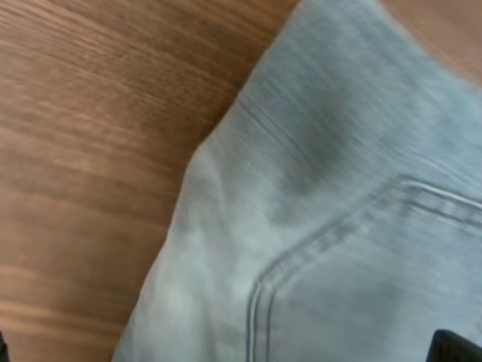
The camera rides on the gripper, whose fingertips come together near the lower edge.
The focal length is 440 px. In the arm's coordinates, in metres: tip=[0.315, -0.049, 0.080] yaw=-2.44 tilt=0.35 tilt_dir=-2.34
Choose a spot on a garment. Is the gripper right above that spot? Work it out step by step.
Garment: at (387, 218)
Spot straight below the gripper: (140, 189)
Offset right in the picture ≈ 0.130 m
Offset up in the picture ≈ -0.034 m
Picture right, in the arm's axes = (cos(yaw), sin(yaw)) = (cos(-2.44), sin(-2.44)) = (-0.764, -0.645)
Picture up, in the arm's axes = (-sin(yaw), cos(yaw)) = (0.645, -0.764)
Move = offset right × picture right + offset up × picture up = 0.130 × (-0.764, -0.645) + (-0.034) × (0.645, -0.764) = (-0.121, -0.058) m
Goal = tip + move = (0.315, -0.049) + (-0.121, -0.058) = (0.194, -0.107) m
Length of the move = √((-0.121)² + (-0.058)²) = 0.134 m
Lined up (within 0.02 m)? 0.134 ≥ 0.02, so no
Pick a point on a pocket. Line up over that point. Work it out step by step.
Pocket: at (394, 277)
Spot straight below the gripper: (140, 189)
Offset right in the picture ≈ 0.144 m
Offset up in the picture ≈ -0.076 m
Picture right, in the arm's axes = (cos(yaw), sin(yaw)) = (cos(-2.44), sin(-2.44)) = (-0.764, -0.645)
Picture up, in the arm's axes = (-sin(yaw), cos(yaw)) = (0.645, -0.764)
Move = offset right × picture right + offset up × picture up = 0.144 × (-0.764, -0.645) + (-0.076) × (0.645, -0.764) = (-0.159, -0.035) m
Goal = tip + move = (0.315, -0.049) + (-0.159, -0.035) = (0.156, -0.084) m
Length of the move = √((-0.159)² + (-0.035)²) = 0.163 m
Lined up already (within 0.02 m)? 0.163 ≥ 0.02, so no
